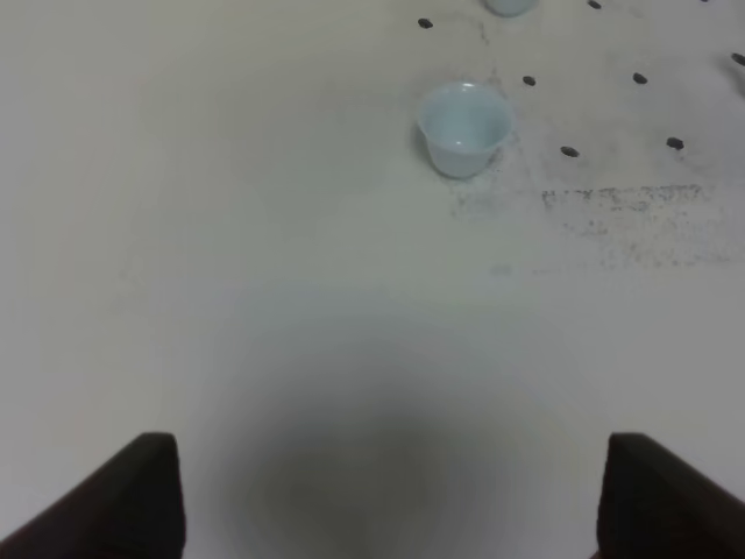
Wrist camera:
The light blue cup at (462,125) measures 5.6 cm across.
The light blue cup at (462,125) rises 3.9 cm from the table.
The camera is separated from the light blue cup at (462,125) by 44.9 cm.
